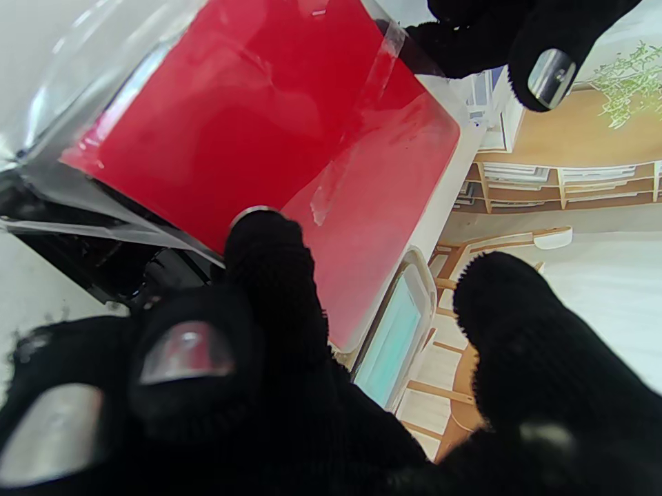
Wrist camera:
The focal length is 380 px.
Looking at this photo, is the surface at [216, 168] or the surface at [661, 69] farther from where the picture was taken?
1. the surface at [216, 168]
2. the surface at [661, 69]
2.

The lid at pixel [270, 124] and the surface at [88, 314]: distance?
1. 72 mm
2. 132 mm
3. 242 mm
2.

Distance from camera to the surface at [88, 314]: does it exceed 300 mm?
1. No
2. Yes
1.

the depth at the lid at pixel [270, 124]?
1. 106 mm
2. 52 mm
1.

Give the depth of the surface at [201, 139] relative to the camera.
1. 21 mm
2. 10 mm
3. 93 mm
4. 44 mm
3.

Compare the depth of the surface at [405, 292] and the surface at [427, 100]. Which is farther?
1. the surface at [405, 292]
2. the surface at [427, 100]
1.

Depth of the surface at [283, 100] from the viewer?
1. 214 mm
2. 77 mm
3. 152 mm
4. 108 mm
4.

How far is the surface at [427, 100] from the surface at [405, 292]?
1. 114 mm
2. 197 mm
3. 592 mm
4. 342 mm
2.

